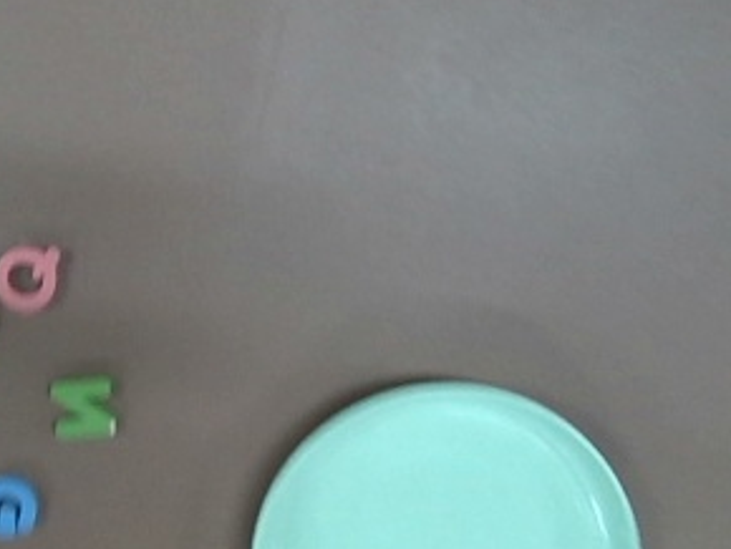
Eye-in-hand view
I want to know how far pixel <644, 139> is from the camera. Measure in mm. 510 millimeters
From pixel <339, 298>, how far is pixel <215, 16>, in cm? 15.7 centimeters
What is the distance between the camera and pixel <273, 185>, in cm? 49.6 centimeters
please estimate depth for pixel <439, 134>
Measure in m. 0.500 meters
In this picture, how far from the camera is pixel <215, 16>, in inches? 19.0 inches
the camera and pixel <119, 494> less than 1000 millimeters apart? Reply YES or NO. YES
